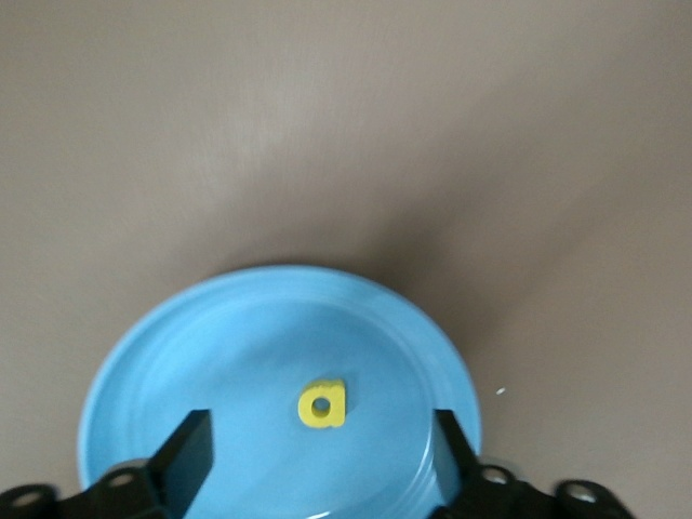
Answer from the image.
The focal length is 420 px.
Please report the left/right offset of the blue plate at (163, 357) from the gripper.

Probably 8.3 cm left.

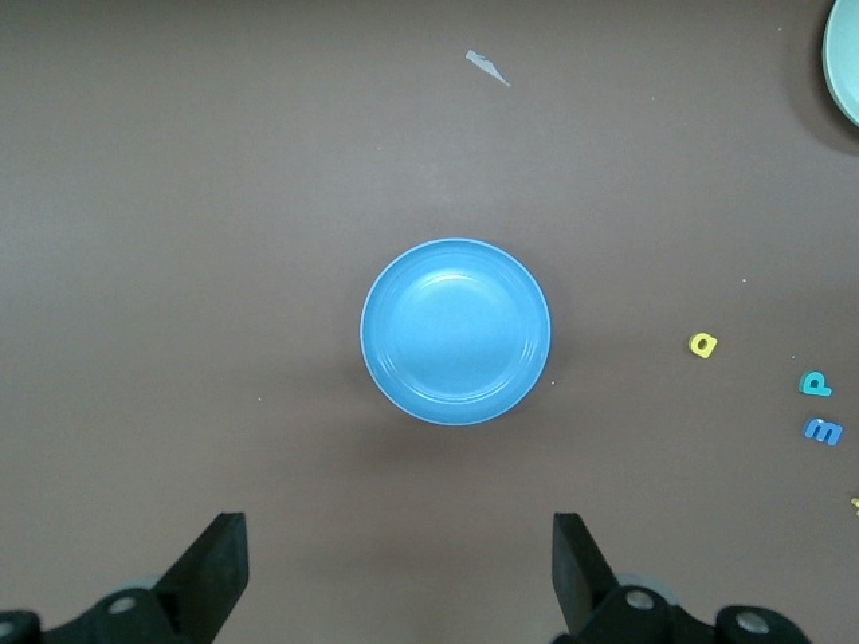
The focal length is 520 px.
Please report the left/right offset of the blue plate at (455, 333) from the gripper.

Probably 3.3 cm right.

